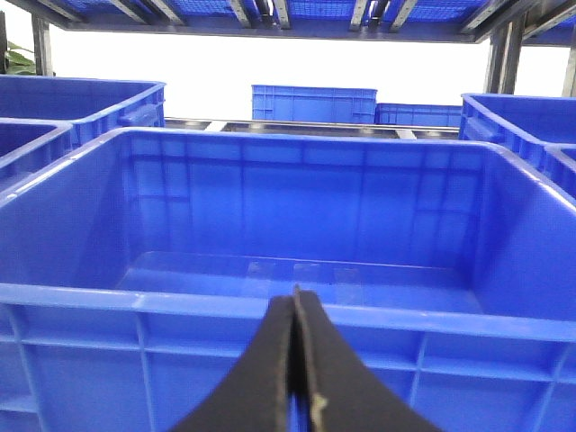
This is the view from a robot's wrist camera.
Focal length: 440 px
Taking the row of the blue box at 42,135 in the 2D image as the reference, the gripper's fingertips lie below it.
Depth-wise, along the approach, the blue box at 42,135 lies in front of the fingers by 36.2 cm.
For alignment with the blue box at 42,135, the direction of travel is left.
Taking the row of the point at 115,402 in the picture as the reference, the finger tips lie above it.
